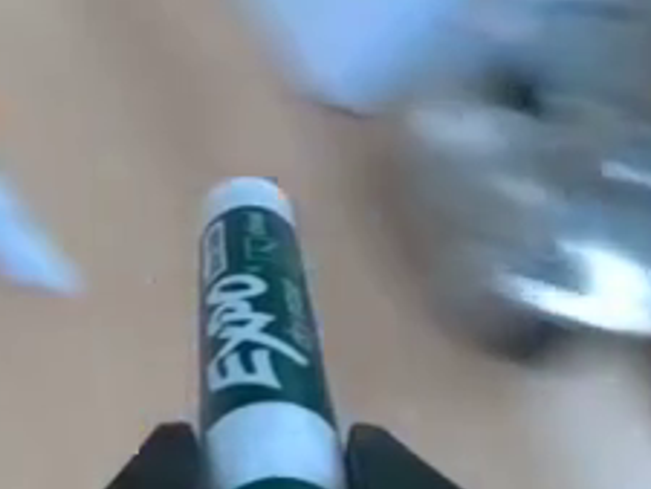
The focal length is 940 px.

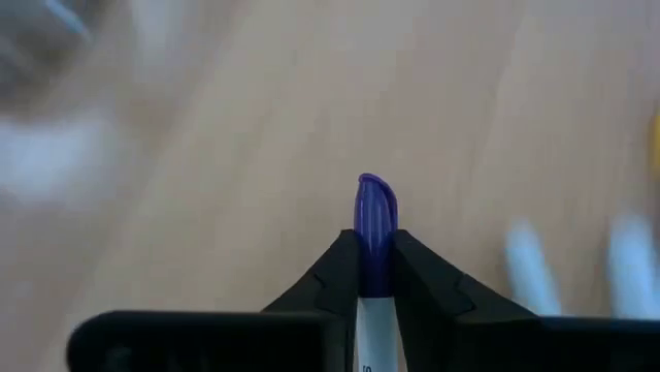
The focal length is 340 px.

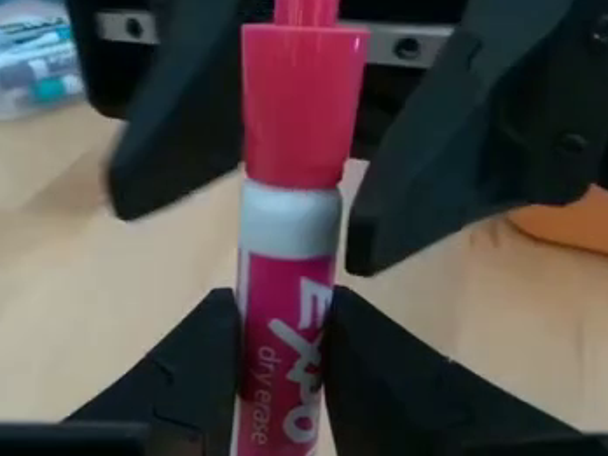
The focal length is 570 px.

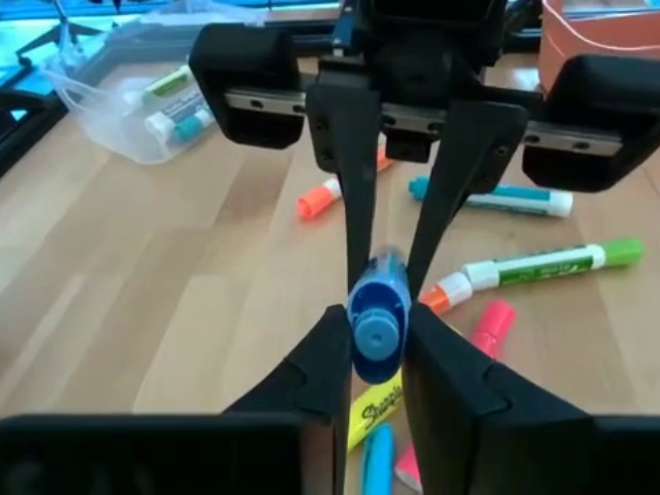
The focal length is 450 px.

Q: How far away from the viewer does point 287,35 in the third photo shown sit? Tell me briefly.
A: About 3.1in from the camera.
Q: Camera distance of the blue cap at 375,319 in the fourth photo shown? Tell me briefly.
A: Approximately 3.6in.
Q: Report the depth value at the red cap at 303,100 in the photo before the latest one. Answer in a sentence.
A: It's about 3.2in away.
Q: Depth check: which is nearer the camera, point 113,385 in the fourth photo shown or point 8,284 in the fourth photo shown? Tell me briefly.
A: Going with point 113,385 in the fourth photo shown.
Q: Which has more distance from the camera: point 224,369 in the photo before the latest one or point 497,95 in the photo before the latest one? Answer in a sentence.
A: Point 497,95 in the photo before the latest one is deeper.
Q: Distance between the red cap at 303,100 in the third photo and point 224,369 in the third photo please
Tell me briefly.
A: Estimated: 1.5in.
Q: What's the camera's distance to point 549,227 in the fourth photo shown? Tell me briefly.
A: Looks like 12.8in.
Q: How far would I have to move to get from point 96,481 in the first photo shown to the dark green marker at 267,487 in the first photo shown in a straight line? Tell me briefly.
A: Roughly 8.1in.
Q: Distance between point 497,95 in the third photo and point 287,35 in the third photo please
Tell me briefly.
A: Somewhere around 1.7in.
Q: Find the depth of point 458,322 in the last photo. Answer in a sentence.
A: That's 11.0in.
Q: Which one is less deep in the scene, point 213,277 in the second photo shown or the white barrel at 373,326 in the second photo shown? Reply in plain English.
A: Looks like the white barrel at 373,326 in the second photo shown.
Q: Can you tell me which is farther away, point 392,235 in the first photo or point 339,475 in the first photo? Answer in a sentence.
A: Point 392,235 in the first photo lies farther out.
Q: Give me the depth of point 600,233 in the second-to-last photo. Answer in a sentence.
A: Its depth is about 16.3in.
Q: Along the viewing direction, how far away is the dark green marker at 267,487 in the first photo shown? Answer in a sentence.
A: I'd estimate 3.5in.
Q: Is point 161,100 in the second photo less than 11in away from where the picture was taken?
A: yes
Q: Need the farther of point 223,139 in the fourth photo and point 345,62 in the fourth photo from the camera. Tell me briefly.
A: Farther: point 223,139 in the fourth photo
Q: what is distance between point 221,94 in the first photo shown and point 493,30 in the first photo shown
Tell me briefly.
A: Just about 5.6in.
